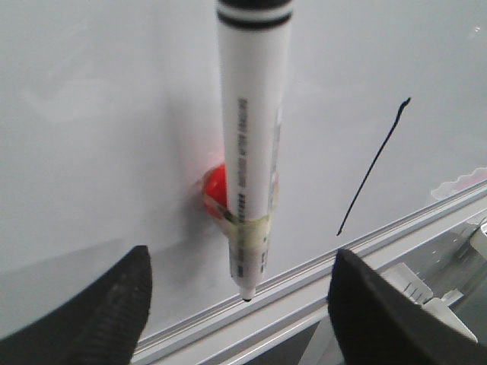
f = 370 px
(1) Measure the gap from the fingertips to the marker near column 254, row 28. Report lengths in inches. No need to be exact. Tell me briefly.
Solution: The marker near column 254, row 28 lies roughly 3 in from the fingertips.
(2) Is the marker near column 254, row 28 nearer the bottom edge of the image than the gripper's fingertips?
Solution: No.
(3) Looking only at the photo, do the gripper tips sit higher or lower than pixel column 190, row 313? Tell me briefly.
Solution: The gripper tips are higher in the photo.
